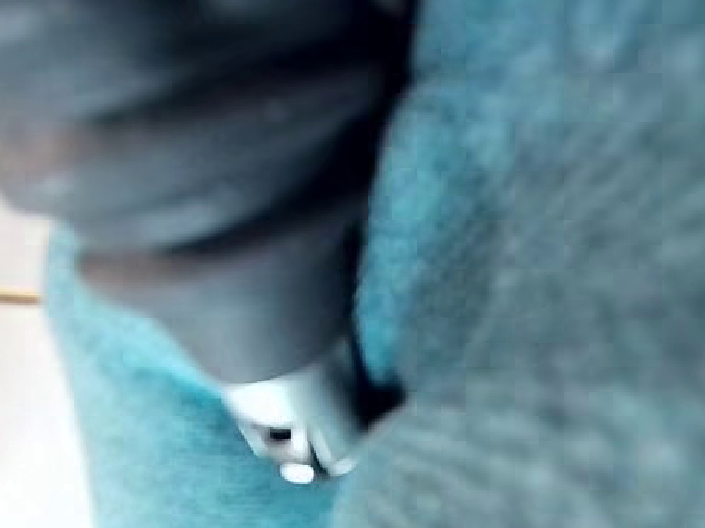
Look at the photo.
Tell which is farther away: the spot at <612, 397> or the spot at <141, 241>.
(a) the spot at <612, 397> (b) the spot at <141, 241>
b
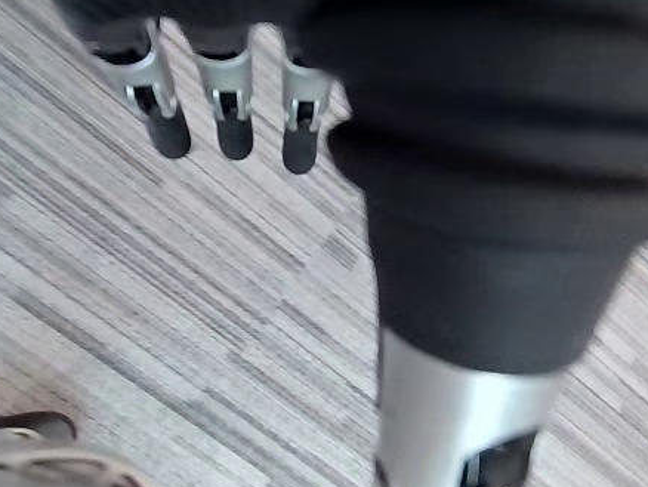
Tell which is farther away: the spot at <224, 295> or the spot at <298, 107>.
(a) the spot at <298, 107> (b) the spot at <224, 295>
b
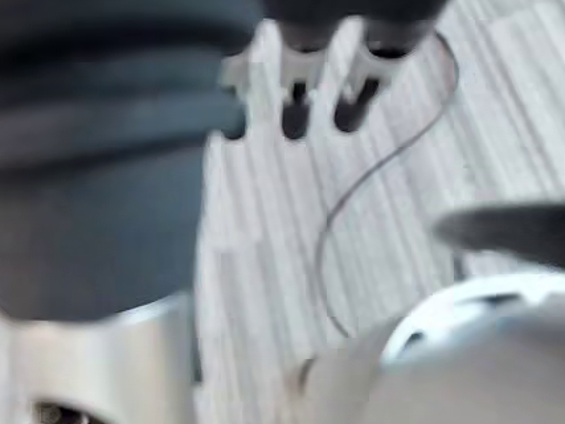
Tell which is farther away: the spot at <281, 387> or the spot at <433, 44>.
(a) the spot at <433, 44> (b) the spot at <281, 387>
a
